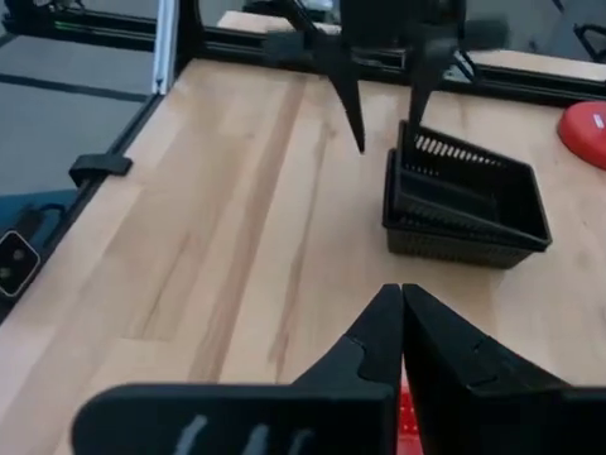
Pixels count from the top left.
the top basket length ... 6 inches
